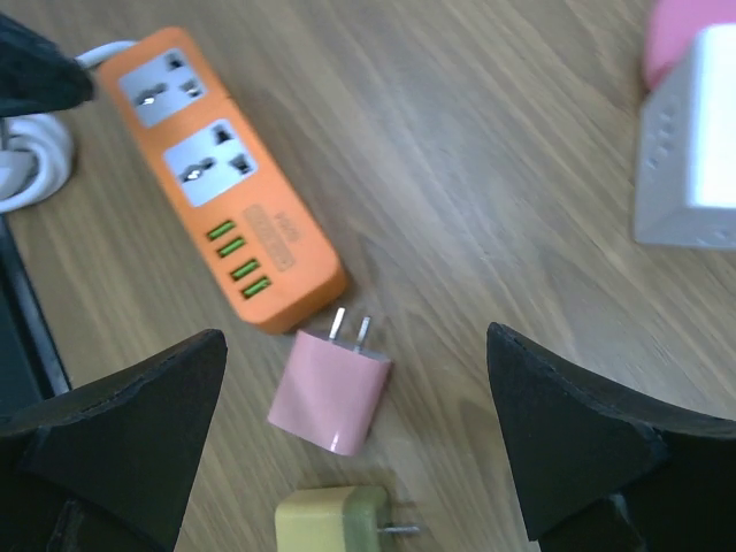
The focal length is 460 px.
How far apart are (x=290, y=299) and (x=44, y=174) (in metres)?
0.18

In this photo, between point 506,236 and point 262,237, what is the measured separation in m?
0.11

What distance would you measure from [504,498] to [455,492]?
2.0 cm

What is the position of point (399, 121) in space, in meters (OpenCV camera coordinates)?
(0.014, -0.077, 0.222)

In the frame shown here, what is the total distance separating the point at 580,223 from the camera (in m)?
0.20

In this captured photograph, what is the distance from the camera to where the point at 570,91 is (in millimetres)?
204

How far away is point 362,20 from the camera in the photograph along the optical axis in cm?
23.4

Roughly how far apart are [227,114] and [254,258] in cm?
7.2

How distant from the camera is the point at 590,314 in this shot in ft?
0.63

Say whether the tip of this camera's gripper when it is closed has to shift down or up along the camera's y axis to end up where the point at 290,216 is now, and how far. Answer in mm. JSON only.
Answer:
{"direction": "up", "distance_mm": 46}

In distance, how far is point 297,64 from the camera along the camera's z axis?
0.789 ft

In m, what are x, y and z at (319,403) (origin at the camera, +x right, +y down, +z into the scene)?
(-0.021, 0.052, 0.191)

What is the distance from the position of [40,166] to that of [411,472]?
0.875ft

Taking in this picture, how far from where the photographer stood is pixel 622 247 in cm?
19.2

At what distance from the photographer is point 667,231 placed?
0.17m

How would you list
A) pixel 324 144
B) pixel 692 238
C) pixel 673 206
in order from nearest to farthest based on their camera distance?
pixel 673 206
pixel 692 238
pixel 324 144

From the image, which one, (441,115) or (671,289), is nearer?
(671,289)

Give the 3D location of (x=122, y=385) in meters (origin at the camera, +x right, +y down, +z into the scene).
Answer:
(-0.053, 0.023, 0.096)

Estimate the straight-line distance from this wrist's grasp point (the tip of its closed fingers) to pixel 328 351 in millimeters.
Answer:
49

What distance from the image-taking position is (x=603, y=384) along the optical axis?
93mm

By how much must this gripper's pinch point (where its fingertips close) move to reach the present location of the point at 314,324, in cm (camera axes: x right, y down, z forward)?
(-2.2, 0.3, 7.2)

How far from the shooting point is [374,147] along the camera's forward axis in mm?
224

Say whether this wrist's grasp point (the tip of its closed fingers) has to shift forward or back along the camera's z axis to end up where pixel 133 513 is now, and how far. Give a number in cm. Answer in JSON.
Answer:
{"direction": "back", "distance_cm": 5.6}

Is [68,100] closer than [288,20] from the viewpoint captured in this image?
Yes

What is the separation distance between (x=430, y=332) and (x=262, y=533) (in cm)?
12.6

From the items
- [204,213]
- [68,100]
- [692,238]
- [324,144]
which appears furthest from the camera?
[324,144]

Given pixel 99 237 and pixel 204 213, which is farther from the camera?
pixel 99 237
